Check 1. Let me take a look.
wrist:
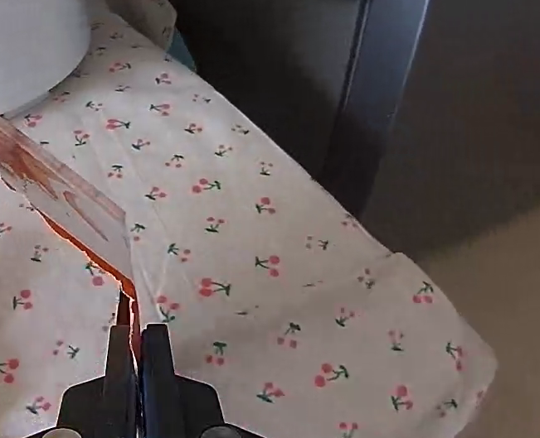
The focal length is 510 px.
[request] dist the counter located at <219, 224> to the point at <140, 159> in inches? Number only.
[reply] 2.9
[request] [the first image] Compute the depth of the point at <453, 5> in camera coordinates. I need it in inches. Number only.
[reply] 13.7
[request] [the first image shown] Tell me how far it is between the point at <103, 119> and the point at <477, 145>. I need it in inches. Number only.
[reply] 15.3
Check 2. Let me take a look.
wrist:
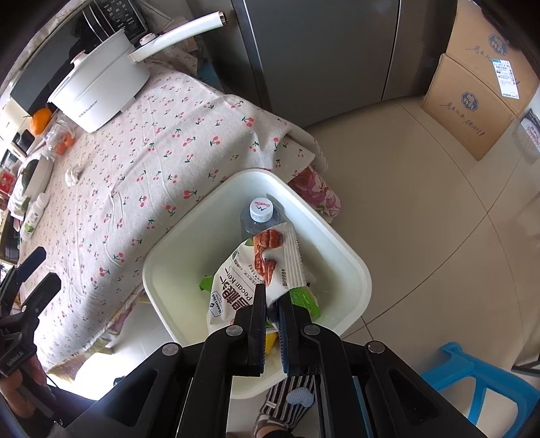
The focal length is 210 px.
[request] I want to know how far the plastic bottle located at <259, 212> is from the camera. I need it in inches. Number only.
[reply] 10.7
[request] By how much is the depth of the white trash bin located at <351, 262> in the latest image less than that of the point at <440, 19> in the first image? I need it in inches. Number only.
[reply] 5.8
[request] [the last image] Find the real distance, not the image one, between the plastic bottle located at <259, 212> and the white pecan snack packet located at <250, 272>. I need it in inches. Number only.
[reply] 6.0
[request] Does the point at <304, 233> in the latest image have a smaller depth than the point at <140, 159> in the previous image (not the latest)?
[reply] yep
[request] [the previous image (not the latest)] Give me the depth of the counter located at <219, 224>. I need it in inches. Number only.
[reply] 11.8
